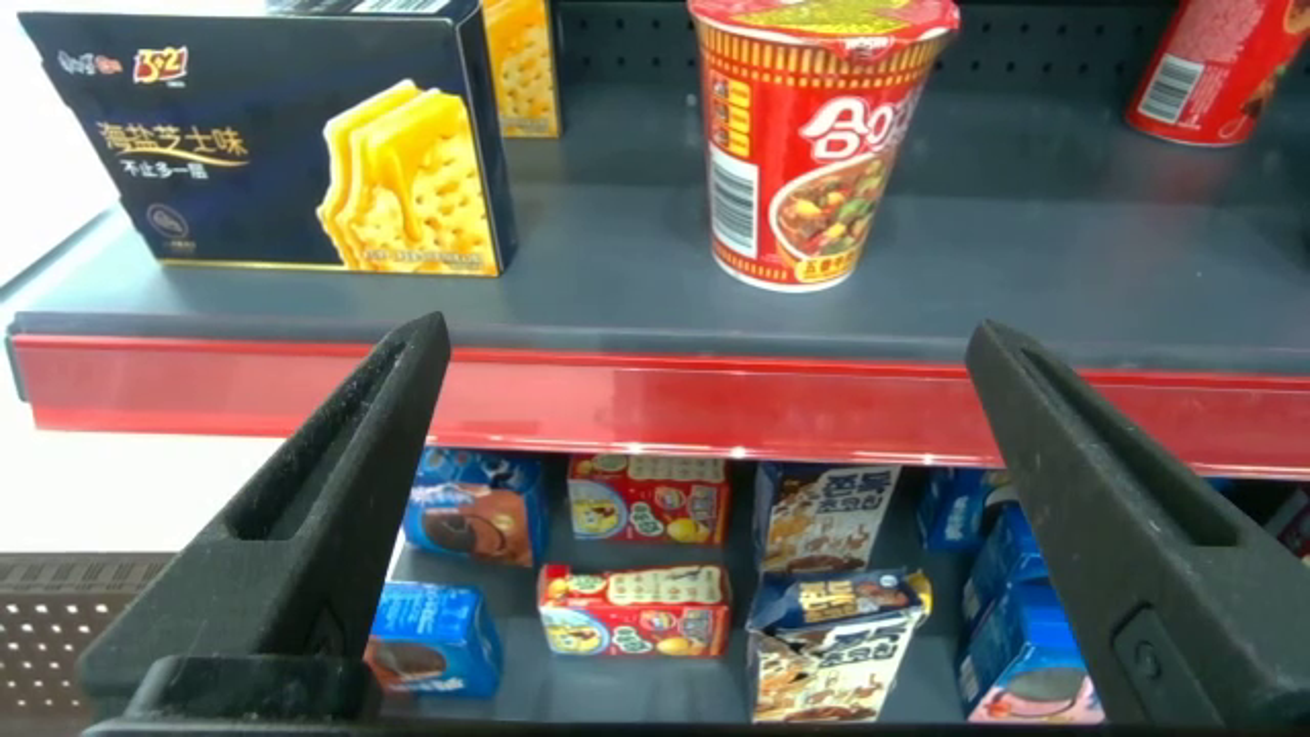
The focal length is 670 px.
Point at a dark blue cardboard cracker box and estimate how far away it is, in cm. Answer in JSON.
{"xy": [279, 121], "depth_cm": 22.8}
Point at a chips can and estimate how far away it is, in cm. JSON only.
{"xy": [1235, 39], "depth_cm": 33.4}
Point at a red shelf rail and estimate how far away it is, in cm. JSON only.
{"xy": [529, 400], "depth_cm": 23.8}
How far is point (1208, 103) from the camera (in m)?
0.354
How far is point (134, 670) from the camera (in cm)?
6.1
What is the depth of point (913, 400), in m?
0.230
